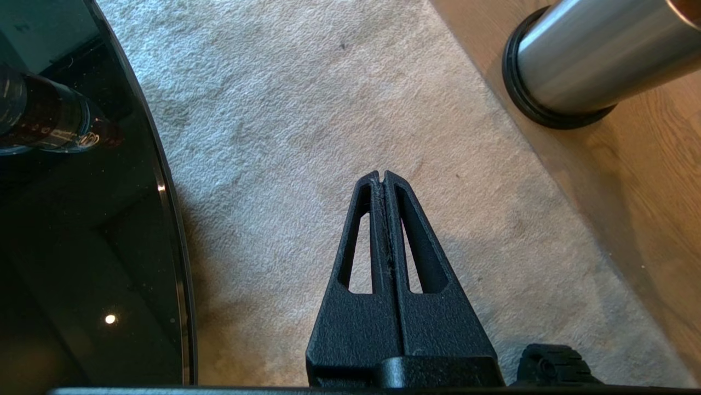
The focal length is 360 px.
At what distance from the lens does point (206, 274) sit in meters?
0.630

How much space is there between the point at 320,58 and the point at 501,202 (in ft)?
1.377

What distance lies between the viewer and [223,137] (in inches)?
25.24

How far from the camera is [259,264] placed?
2.073 ft

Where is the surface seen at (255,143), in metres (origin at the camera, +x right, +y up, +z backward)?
(-0.170, 0.110, -0.641)

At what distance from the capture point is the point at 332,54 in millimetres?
650

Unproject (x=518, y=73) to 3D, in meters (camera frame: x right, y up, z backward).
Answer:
(0.299, 0.234, -0.631)

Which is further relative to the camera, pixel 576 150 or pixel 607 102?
pixel 576 150

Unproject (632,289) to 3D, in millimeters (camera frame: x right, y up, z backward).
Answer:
(512, -153, -640)

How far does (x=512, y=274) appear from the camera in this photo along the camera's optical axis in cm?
63.7

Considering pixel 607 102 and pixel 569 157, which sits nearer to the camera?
pixel 607 102

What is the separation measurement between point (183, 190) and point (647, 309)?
86.1 cm

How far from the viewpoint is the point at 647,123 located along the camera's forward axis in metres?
0.654

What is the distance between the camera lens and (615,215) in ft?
2.120

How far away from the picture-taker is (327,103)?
0.646 meters

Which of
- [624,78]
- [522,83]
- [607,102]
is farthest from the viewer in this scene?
[522,83]

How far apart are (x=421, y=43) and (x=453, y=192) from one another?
0.915 ft

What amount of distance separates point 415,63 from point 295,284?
45.4cm

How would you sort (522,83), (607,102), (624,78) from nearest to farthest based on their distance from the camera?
(624,78), (607,102), (522,83)

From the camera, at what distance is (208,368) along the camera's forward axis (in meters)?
0.626

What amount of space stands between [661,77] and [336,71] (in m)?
0.471

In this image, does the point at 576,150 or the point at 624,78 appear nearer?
the point at 624,78

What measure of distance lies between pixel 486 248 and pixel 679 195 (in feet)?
1.228
